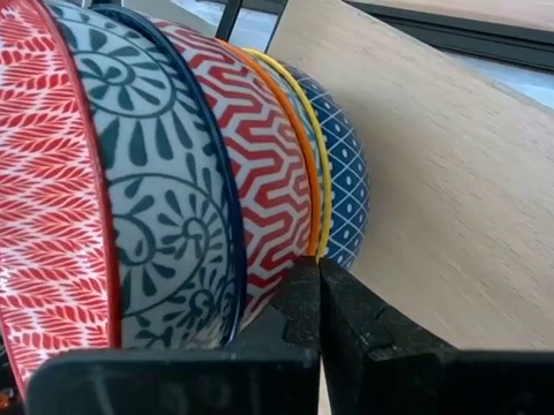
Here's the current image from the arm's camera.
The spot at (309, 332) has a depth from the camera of 6.3 centimetres.
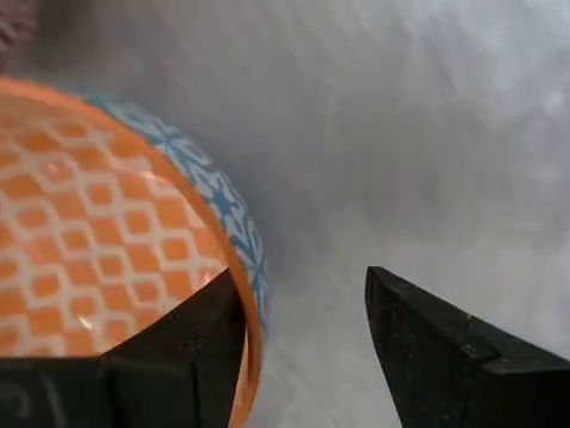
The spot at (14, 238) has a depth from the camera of 12.6 centimetres.
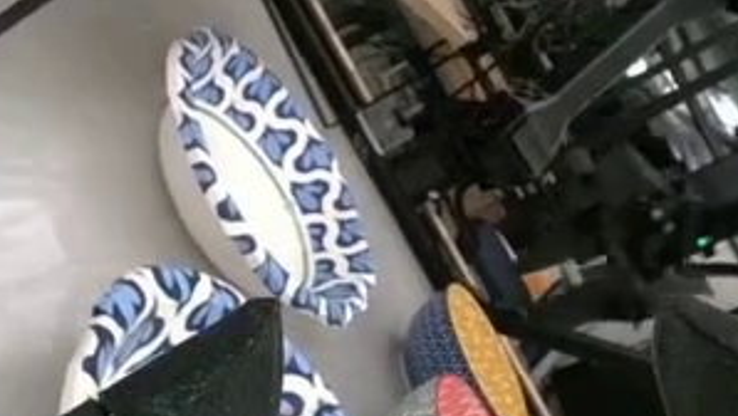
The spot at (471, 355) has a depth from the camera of 56.9 centimetres.
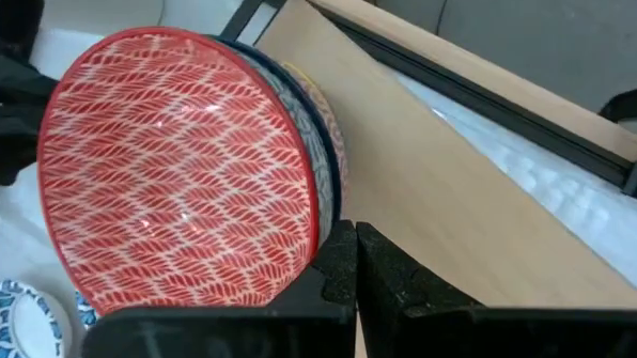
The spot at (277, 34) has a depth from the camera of 23.9 centimetres.
